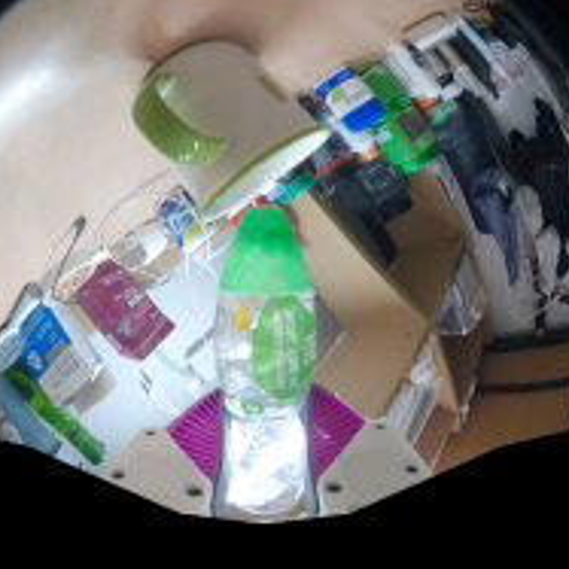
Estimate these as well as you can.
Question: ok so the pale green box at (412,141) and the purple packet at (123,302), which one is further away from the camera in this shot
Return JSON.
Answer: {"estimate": "purple packet"}

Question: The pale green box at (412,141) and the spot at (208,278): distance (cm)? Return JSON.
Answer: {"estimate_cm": 52.1}

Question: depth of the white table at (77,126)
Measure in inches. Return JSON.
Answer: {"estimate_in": 3.7}

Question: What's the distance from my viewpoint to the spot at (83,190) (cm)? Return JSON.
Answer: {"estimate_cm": 15.9}

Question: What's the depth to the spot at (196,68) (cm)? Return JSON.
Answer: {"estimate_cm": 9.8}

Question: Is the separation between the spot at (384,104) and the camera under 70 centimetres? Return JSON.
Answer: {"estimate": true}

